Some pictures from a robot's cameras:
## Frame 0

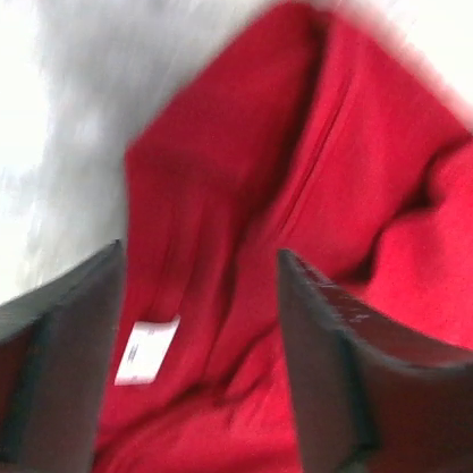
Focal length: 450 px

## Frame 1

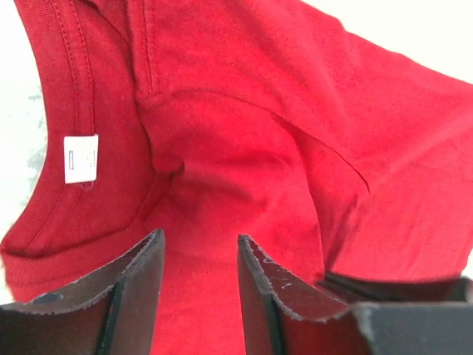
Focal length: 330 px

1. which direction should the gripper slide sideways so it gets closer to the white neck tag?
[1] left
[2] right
1
